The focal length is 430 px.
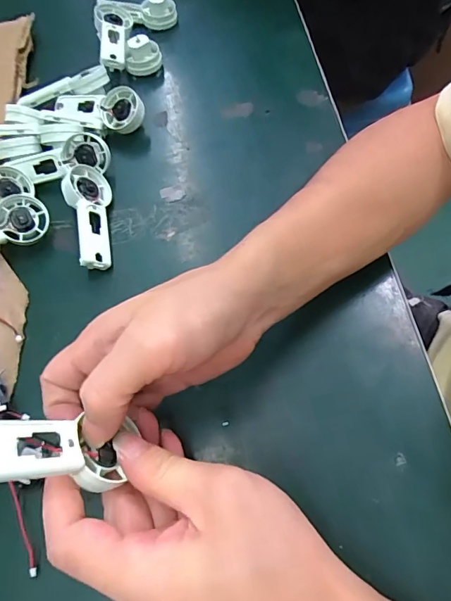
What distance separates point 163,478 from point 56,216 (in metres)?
0.268

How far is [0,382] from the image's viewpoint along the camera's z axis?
306 millimetres

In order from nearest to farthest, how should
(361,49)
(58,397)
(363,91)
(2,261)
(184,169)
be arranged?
(58,397)
(2,261)
(184,169)
(361,49)
(363,91)

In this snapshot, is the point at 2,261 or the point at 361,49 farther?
the point at 361,49

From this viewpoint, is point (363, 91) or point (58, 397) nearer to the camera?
point (58, 397)

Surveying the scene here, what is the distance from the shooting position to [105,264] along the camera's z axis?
34.4 cm

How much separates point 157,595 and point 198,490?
4.0 cm

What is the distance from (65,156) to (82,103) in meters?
0.067

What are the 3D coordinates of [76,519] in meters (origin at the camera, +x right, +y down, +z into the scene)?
(-0.063, 0.093, 0.184)

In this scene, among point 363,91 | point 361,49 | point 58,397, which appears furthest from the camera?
point 363,91

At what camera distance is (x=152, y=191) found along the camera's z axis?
385 millimetres

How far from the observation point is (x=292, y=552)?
171 mm

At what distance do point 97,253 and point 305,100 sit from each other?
25.9cm

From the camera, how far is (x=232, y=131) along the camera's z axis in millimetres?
419

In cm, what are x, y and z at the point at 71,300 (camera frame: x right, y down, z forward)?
(-12.6, 0.0, 35.3)

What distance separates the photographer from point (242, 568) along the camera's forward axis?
163mm

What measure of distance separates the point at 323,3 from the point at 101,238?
544mm

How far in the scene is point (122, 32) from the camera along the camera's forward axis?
0.449 m

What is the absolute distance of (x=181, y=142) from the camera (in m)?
0.412

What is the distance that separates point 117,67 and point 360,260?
324 mm

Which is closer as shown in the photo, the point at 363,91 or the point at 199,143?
the point at 199,143

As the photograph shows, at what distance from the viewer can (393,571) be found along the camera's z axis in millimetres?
245

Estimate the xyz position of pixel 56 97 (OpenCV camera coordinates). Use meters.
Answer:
(-0.165, -0.199, 0.421)
